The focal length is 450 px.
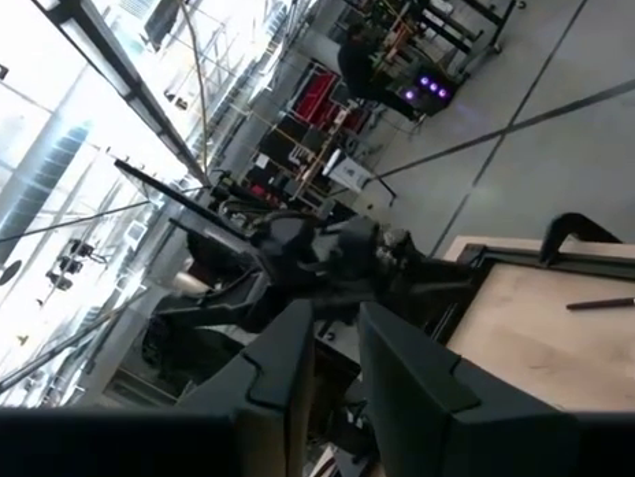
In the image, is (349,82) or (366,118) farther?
(366,118)

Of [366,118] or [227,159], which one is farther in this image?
[366,118]

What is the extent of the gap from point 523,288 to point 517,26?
449.8cm

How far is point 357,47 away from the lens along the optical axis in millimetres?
4546

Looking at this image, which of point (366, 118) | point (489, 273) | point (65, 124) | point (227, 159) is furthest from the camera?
point (366, 118)

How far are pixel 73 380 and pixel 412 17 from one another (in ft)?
16.84

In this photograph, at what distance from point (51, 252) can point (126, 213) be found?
92.5 centimetres

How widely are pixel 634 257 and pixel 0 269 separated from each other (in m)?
4.12

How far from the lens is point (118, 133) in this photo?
4140 millimetres

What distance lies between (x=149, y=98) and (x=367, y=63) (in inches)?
91.26

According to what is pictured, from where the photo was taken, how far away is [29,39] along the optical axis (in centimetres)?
300.3

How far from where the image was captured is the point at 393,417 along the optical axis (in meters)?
0.08

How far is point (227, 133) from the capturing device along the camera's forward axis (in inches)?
194.88

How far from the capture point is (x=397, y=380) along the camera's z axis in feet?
0.26

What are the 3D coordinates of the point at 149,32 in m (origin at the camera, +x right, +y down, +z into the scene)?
(-1.506, -1.848, 3.910)

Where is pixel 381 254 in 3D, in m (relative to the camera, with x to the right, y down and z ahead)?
(0.068, 0.017, 0.483)

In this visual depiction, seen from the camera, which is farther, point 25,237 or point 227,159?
point 227,159

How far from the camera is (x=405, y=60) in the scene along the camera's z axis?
488.7 centimetres

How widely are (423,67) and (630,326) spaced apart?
476.8 cm

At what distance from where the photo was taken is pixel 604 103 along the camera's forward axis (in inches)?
92.83

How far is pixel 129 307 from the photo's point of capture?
4.77 metres

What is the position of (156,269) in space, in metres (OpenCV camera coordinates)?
(-1.821, 0.349, 4.936)

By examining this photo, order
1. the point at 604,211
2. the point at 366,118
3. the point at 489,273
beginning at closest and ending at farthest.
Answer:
1. the point at 489,273
2. the point at 604,211
3. the point at 366,118
